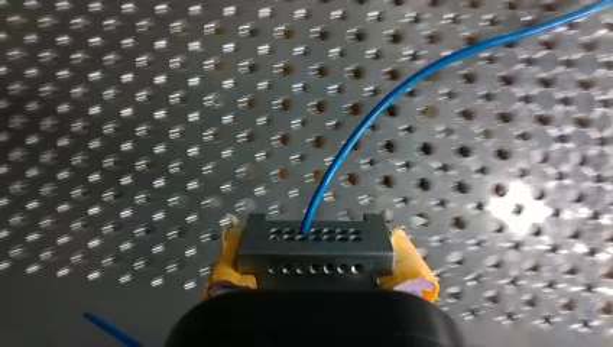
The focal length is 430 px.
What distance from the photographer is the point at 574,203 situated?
0.768ft

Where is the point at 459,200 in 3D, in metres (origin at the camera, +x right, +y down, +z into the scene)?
(0.083, 0.008, 0.240)

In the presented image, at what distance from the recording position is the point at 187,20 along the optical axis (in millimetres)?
249

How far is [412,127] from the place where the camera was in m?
0.240

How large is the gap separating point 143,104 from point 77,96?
41mm

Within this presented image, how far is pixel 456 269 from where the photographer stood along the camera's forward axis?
0.242 metres

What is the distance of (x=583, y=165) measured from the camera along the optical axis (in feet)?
0.763

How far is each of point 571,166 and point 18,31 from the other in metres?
0.325

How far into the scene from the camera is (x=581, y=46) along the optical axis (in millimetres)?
229

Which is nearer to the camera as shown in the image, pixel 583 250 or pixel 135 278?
pixel 583 250

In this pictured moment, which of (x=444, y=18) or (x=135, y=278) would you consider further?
(x=135, y=278)

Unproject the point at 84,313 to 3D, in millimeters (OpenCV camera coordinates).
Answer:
(-136, 77, 266)

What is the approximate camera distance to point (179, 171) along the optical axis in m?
0.255

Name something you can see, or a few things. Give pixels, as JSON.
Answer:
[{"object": "blue cable", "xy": [376, 109]}, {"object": "connector", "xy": [315, 242]}]

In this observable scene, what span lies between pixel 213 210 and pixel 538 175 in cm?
18.1

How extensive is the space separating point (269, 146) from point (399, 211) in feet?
0.270

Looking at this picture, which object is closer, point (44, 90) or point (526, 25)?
point (526, 25)

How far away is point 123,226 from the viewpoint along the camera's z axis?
26.0 cm
